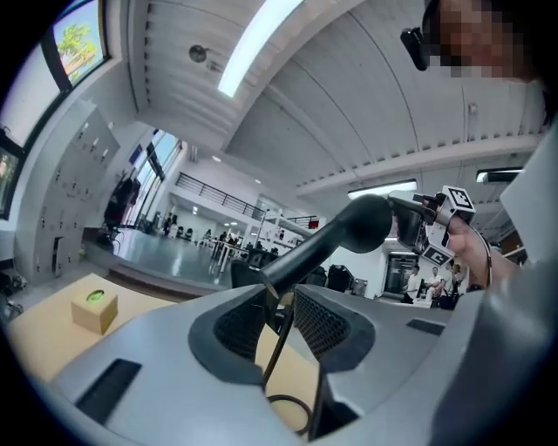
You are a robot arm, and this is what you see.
<question>How much larger is the depth of pixel (x=317, y=209) than that of pixel (x=282, y=149)?</question>
<answer>I'd say 170 centimetres.</answer>
<question>How much larger is the depth of pixel (x=306, y=203) than that of pixel (x=257, y=102)?</question>
<answer>I'd say 215 centimetres.</answer>
<question>How much larger is the depth of pixel (x=293, y=189) than that of pixel (x=345, y=135)?</question>
<answer>I'd say 173 centimetres.</answer>
<question>Guess how far pixel (x=283, y=154) is from the lens.</question>
<answer>It's about 219 centimetres away.</answer>
<question>Please compute the straight-line distance between pixel (x=345, y=135) and pixel (x=283, y=154).</question>
<answer>About 109 centimetres.</answer>
<question>Tell me how far it is between pixel (x=293, y=189) and pixel (x=282, y=149).</question>
<answer>The distance is about 125 centimetres.</answer>
